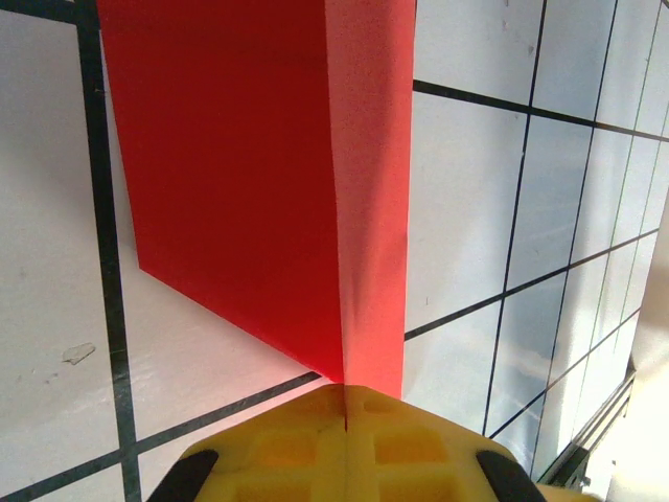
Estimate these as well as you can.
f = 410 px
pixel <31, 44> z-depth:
7.6 cm
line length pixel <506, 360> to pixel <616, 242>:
20.7 cm
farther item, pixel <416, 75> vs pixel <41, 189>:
pixel <416, 75>
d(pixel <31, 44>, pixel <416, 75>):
11.4 cm
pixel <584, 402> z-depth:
42.4 cm
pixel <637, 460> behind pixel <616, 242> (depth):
22.9 cm
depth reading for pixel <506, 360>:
25.8 cm
